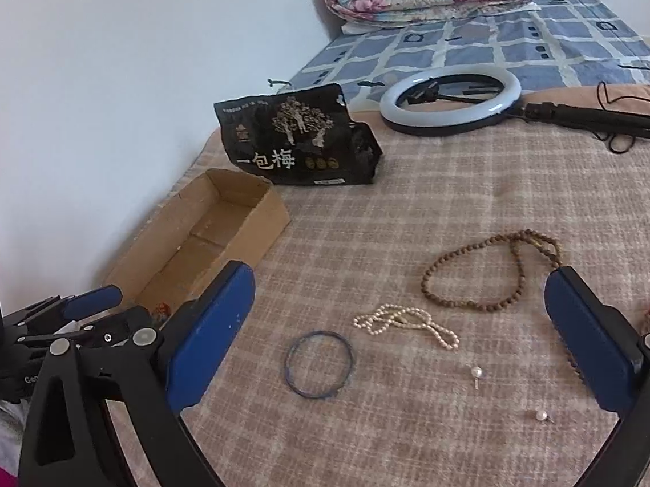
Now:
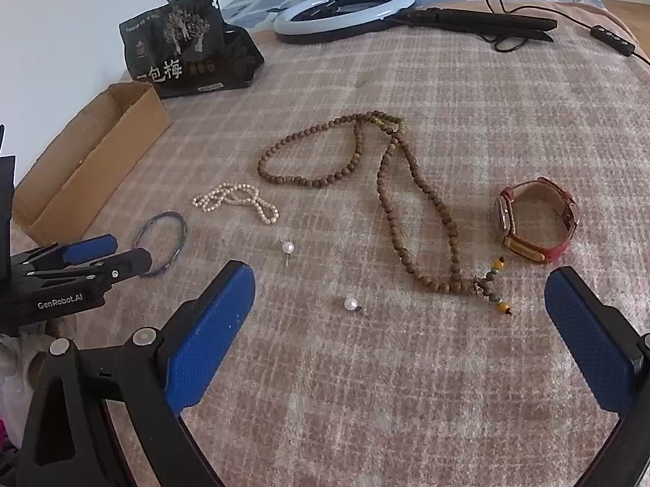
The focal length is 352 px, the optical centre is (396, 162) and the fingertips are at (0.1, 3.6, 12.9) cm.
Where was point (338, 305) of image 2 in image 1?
[529, 416]
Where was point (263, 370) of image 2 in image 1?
[467, 477]
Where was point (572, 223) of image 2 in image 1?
out of view
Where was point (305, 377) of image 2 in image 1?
[508, 477]
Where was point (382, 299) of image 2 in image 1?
[564, 407]
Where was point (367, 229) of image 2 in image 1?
[545, 350]
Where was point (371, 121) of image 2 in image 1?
[526, 240]
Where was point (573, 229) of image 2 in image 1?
out of view
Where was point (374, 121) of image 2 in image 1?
[530, 241]
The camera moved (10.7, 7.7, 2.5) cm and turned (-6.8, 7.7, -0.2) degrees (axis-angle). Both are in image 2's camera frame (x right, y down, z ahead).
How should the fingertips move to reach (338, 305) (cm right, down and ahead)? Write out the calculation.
In image 1: (529, 416)
Lens distortion: too large to triangulate
Depth ≈ 20.6 cm
Right of the camera ≈ -3.6 cm
Down from the camera ≈ 9.0 cm
From the fingertips = (right, down, depth) − fingertips = (-3.6, 9.0, 20.6) − (0.1, 3.6, 12.9) = (-3.7, 5.4, 7.7) cm
Between the fingers? no
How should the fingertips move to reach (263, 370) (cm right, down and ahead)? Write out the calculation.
In image 1: (467, 477)
Lens distortion: too large to triangulate
Depth ≈ 17.7 cm
Right of the camera ≈ -8.1 cm
Down from the camera ≈ 12.8 cm
From the fingertips = (right, down, depth) − fingertips = (-8.1, 12.8, 17.7) − (0.1, 3.6, 12.9) = (-8.2, 9.2, 4.8) cm
Between the fingers? no
